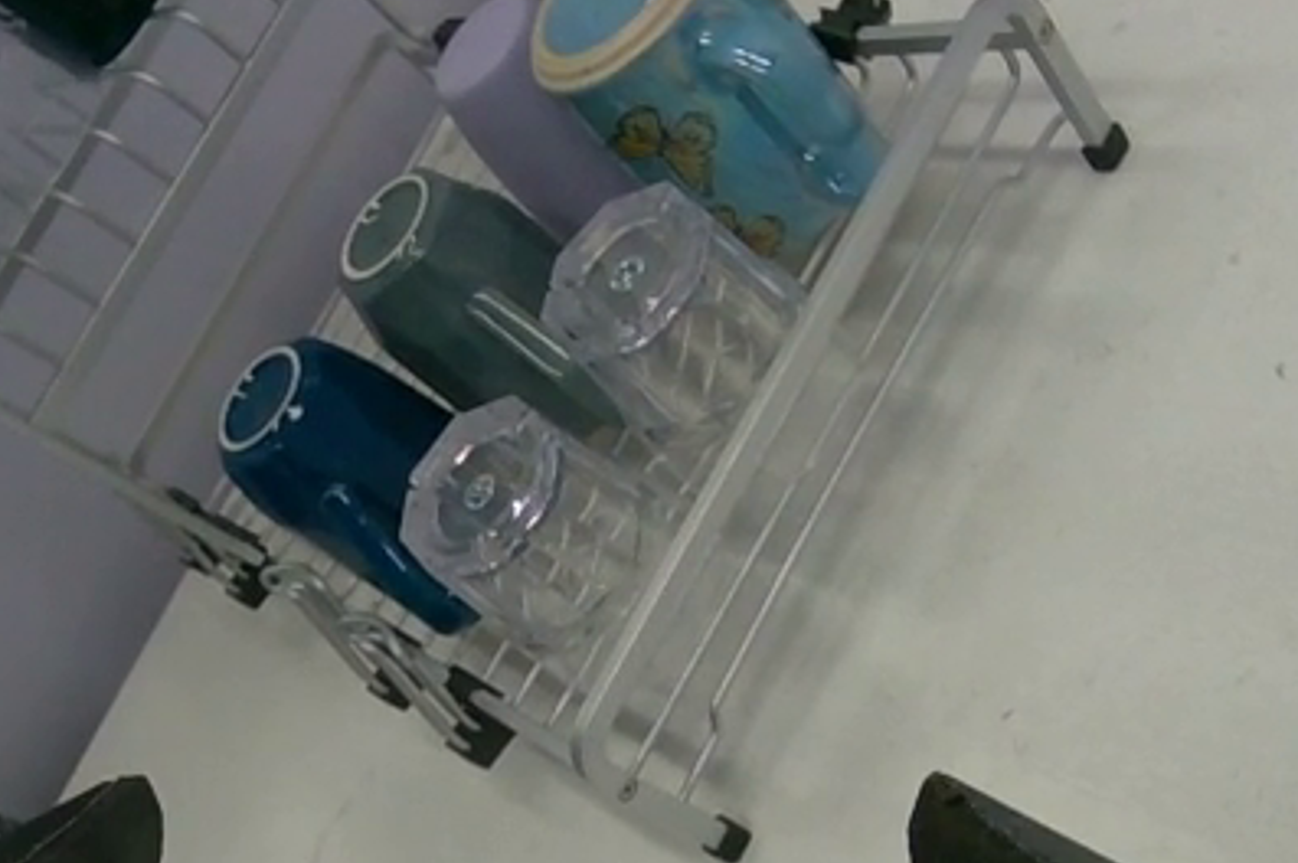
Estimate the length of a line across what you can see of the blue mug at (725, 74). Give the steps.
Physical span: about 7.5 cm
Endpoints: (636, 172), (789, 6)
Span in pixels = sqrt((789 - 636)^2 + (172 - 6)^2) = 226 px
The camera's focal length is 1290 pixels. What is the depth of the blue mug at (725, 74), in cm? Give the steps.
Depth = focal length * physical span / span in pixels = 1290 * 7.5 / 226 = 42.8 cm
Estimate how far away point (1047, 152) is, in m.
0.497
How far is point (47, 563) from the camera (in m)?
0.806
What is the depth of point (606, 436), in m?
0.527
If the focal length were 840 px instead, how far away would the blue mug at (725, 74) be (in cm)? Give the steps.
Depth = focal length * physical span / span in pixels = 840 * 7.5 / 226 = 27.9 cm
